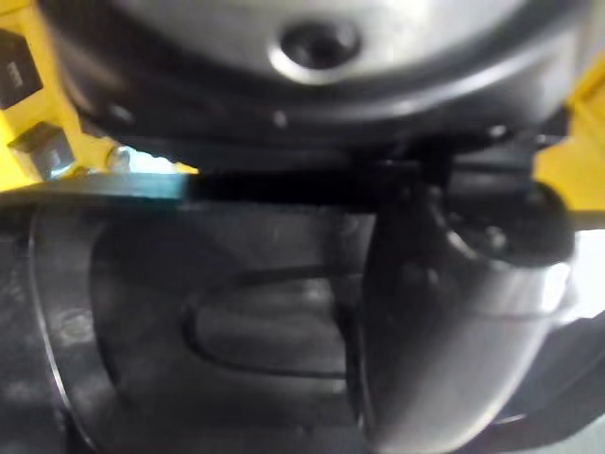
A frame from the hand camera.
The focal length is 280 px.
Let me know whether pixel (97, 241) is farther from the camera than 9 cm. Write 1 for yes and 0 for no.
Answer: 1
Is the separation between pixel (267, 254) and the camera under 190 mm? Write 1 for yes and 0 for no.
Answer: 1
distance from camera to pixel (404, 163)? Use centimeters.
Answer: ~5.3 cm
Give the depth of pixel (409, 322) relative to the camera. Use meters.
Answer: ~0.052 m
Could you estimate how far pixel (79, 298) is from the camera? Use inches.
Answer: ~5.0 in
